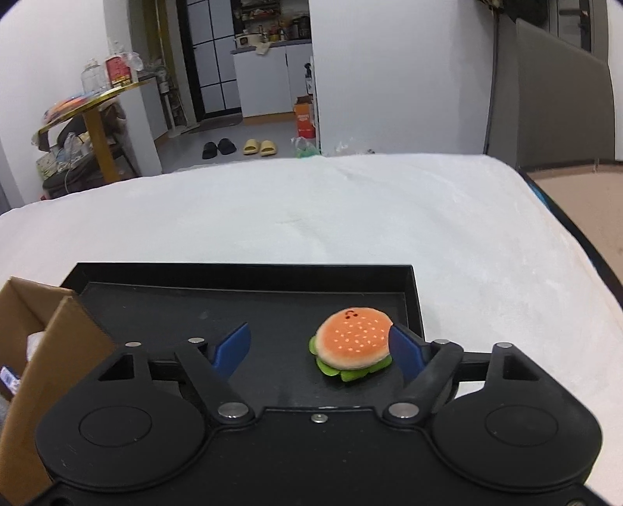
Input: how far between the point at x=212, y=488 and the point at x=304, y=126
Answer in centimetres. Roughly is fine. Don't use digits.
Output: two hundred fifteen centimetres
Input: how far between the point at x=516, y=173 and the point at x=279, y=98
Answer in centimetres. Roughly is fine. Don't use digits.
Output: two hundred forty-two centimetres
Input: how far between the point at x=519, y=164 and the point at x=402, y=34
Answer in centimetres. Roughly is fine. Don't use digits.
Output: ninety-nine centimetres
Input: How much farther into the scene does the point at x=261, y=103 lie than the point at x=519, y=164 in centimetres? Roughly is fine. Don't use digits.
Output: one hundred eighty-seven centimetres
